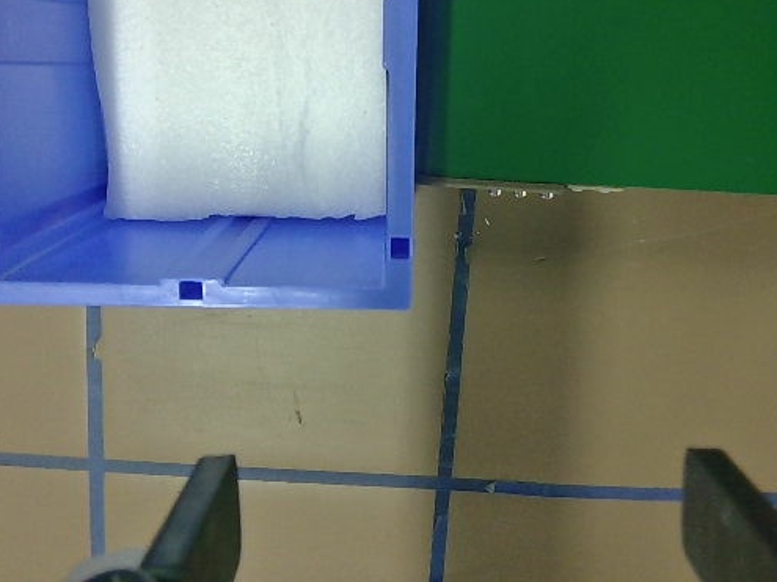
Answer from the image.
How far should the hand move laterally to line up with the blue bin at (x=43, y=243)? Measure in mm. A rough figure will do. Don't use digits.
One hundred ninety-four millimetres left.

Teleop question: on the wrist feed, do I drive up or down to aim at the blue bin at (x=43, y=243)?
Up.

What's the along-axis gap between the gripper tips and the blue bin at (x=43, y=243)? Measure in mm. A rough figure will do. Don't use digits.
Two hundred eleven millimetres.

